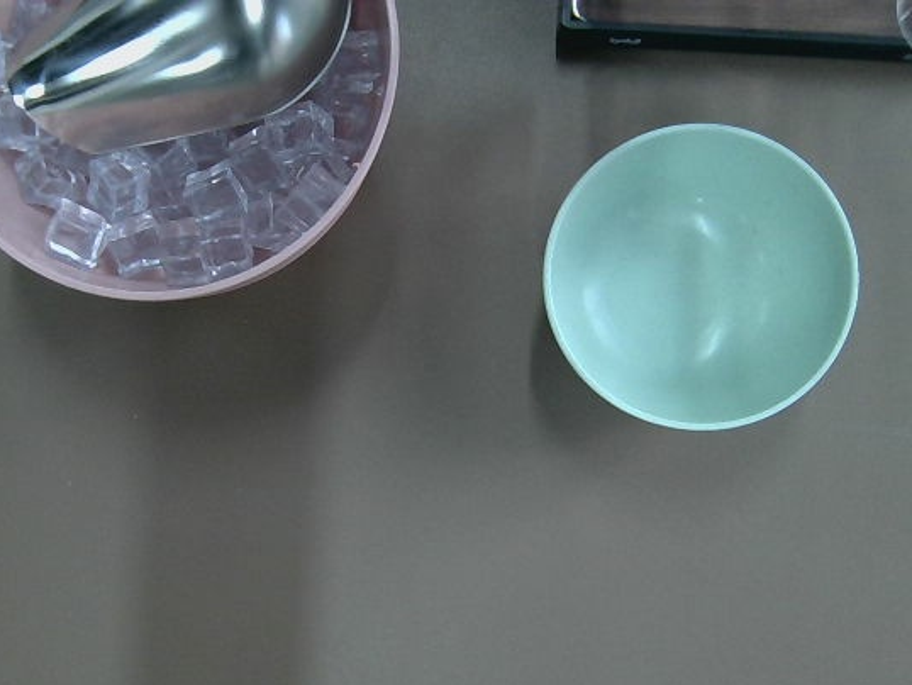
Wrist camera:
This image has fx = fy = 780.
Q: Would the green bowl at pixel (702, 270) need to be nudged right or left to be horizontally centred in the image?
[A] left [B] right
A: A
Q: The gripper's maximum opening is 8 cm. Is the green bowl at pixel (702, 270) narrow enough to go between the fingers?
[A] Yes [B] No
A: B
